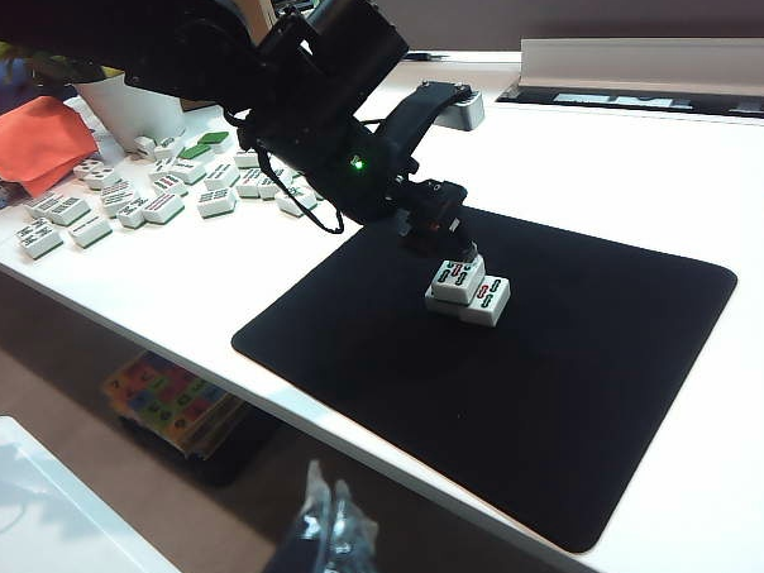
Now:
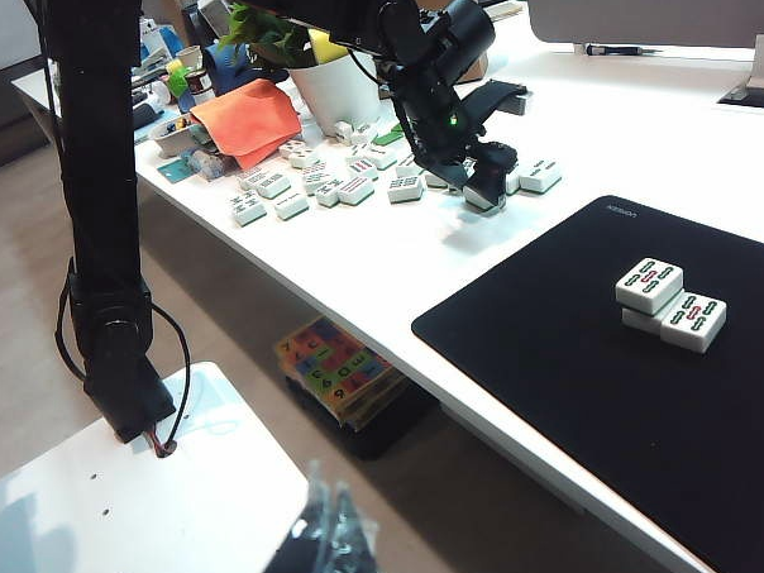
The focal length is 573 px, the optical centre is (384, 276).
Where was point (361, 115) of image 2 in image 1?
[163, 129]
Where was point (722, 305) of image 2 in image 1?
[505, 281]
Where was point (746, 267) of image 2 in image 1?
[525, 246]
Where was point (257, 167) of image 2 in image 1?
[49, 192]
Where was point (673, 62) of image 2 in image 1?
[455, 66]
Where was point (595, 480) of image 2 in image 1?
[412, 460]
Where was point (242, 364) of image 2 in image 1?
[66, 412]
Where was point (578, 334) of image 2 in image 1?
[390, 326]
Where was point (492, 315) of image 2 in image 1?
[311, 319]
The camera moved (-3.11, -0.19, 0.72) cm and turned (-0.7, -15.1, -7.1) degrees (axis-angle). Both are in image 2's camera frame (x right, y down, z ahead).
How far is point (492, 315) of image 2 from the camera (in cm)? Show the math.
Same point in image 1: (311, 319)
Lens distortion: small
Corrected for the turn = (311, 319) rotated by (0.7, 15.1, 7.1) degrees = (458, 312)
Shift in x = 458 − 492 = -34 px
Pixels from centre = 458 − 384 = 74 px
Depth = (focal length × move right − pixels from centre × move ahead) ÷ shift = (573 × (-3.11) − 74 × 0.72) ÷ (-34) = (-1782.03 − 53.28) ÷ (-34) = -1835.31 ÷ (-34) = 54.0 cm
